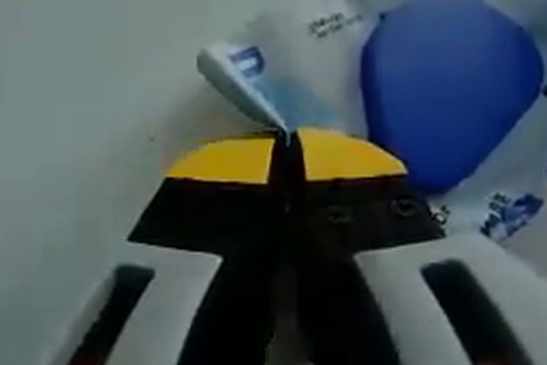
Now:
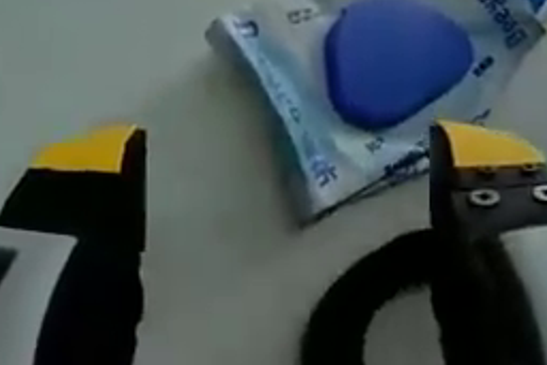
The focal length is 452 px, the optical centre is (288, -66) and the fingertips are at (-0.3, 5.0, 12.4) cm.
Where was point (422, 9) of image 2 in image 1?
[478, 11]
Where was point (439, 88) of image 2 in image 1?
[509, 118]
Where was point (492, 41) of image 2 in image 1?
out of view
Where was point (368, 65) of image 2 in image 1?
[418, 90]
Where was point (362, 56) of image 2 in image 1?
[409, 79]
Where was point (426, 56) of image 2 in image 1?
[488, 73]
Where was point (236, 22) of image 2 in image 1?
[232, 54]
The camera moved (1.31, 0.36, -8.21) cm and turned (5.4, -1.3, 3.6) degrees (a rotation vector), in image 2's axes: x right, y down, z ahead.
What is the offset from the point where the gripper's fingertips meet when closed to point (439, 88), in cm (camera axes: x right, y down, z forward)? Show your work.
Match in image 1: (509, 118)
Lens distortion: too large to triangulate
Depth by eye ≈ 24.7 cm
Right of the camera ≈ 8.9 cm
Down from the camera ≈ 9.2 cm
Offset = (right, down, depth) − fingertips = (8.9, 9.2, 24.7) − (-0.3, 5.0, 12.4) = (9.2, 4.2, 12.3) cm
Would the fingertips close on that exact spot? no
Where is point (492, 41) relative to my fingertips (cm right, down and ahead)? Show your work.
Match in image 1: out of view, so can't triangulate
Depth by eye ≈ 28.4 cm
Right of the camera ≈ 14.1 cm
Down from the camera ≈ 7.4 cm
Offset = (right, down, depth) − fingertips = (14.1, 7.4, 28.4) − (-0.3, 5.0, 12.4) = (14.4, 2.4, 16.0) cm
Would the fingertips close on that exact spot? no
